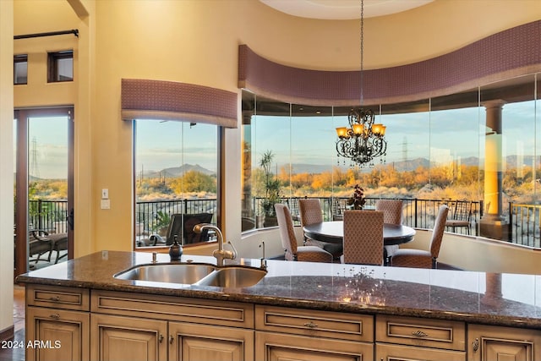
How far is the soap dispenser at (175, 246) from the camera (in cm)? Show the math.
Opposite edges: (175, 234), (175, 260)
Real span ≈ 18.5 cm
Apparent span = 260 − 234 = 26 px
Focal length ≈ 350 px
Distance = focal length × real span ÷ apparent span = 350 × 18.5 ÷ 26 = 249.0 cm
